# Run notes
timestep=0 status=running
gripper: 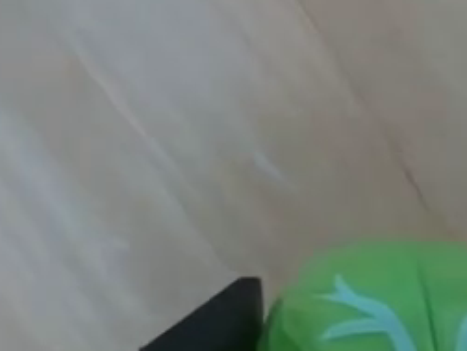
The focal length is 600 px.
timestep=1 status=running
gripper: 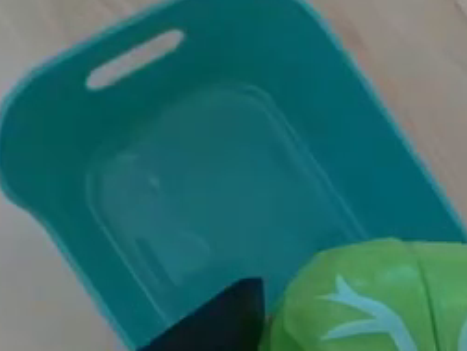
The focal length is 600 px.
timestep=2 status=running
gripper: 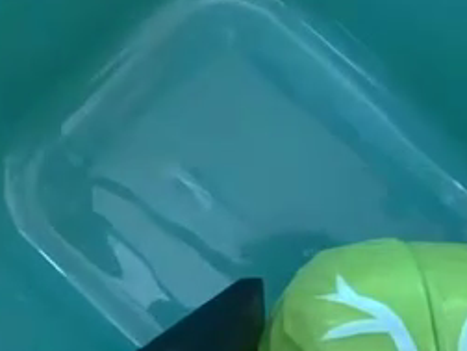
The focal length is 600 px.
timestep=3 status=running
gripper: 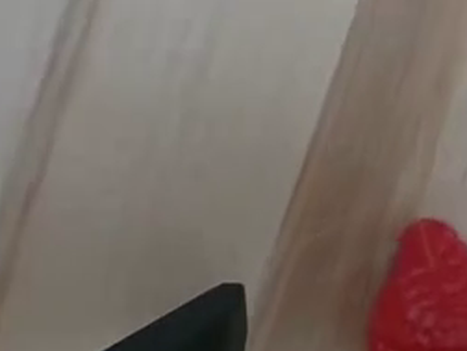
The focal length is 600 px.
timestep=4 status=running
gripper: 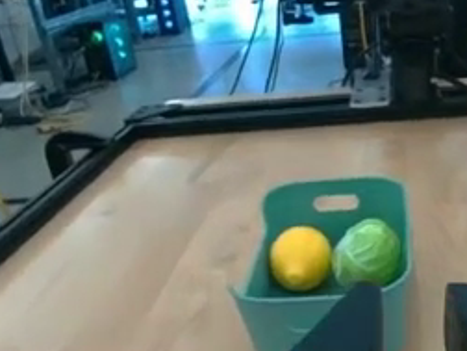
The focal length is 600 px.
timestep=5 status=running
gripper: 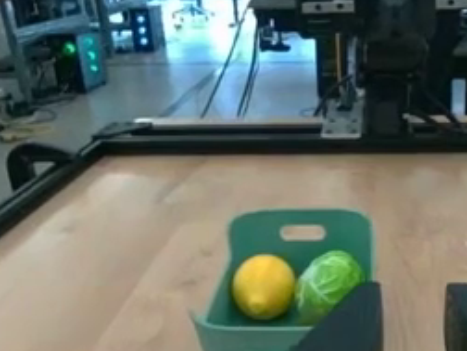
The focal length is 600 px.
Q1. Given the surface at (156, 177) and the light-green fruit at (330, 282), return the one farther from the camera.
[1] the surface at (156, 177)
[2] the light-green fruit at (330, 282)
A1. 1

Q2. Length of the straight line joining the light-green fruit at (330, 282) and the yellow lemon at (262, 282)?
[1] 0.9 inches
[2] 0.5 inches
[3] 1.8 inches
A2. 3

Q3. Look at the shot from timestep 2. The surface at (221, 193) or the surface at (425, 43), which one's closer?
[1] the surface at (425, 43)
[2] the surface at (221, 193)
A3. 1

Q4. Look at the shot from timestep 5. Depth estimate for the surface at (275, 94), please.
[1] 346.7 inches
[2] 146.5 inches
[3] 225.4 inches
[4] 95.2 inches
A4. 2

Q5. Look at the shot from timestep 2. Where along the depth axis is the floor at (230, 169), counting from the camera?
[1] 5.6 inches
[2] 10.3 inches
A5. 1

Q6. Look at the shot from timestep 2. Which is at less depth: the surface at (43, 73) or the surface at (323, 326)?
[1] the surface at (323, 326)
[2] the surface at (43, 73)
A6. 1

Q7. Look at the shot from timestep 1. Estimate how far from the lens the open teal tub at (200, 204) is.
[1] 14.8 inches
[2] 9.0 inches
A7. 2

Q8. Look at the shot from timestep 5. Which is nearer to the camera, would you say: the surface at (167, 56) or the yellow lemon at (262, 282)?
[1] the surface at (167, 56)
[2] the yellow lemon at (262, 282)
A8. 2

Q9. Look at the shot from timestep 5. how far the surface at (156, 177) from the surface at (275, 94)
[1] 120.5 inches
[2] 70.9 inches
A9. 1

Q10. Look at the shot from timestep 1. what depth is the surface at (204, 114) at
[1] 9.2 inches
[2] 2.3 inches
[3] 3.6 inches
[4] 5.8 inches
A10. 1

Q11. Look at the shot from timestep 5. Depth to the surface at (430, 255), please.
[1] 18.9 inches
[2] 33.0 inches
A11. 1

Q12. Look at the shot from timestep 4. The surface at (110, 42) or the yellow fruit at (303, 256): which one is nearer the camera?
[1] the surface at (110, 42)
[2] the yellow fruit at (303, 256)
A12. 2

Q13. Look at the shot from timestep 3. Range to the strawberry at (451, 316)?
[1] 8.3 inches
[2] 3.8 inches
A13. 2

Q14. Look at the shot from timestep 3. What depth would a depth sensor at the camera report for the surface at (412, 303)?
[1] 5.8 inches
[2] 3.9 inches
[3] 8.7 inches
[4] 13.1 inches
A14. 2

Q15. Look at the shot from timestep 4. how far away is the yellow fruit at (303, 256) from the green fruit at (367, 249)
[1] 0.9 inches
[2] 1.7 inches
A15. 2

